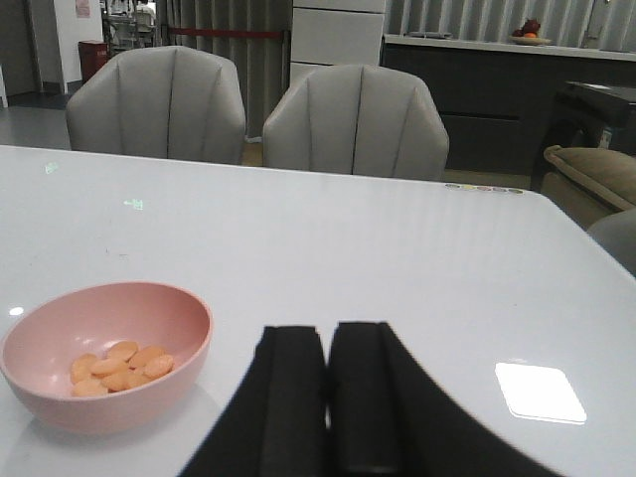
The camera is separated from pixel (560, 403) by 38.5 centimetres.
From the camera's viewpoint, the closer of pixel (564, 187) and pixel (233, 452) is pixel (233, 452).
Pixel (271, 378) and pixel (190, 428) differ in depth, and the closer of them is pixel (271, 378).
From where the picture was taken, pixel (414, 408) is about 7.8 centimetres away.
The camera sees pixel (75, 250) at a depth of 56.8 centimetres.
